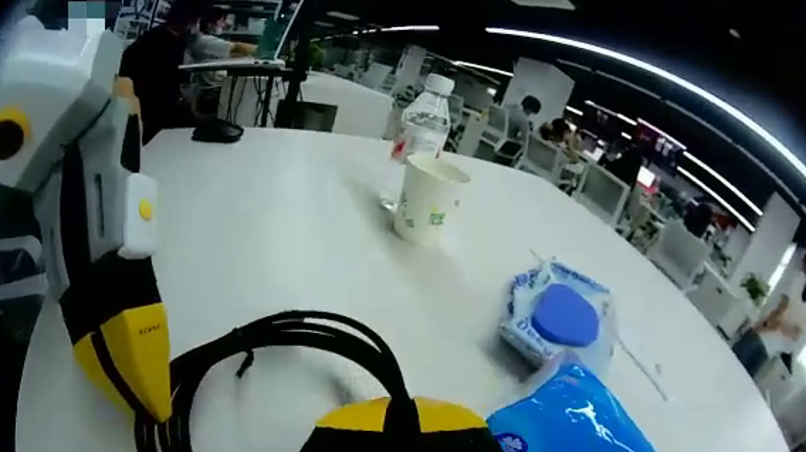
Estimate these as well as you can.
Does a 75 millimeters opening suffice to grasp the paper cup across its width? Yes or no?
yes

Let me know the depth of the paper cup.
285 millimeters

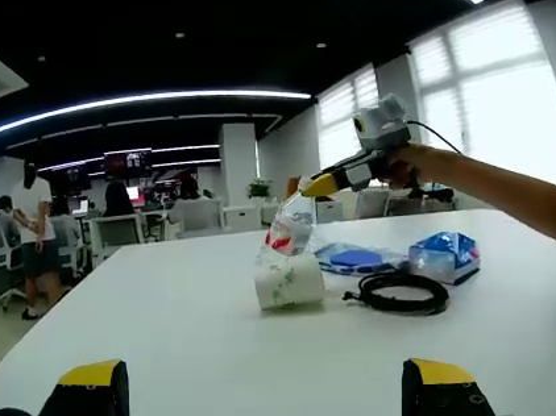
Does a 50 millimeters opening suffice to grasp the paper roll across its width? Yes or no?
no

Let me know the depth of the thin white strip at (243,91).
4501 millimeters

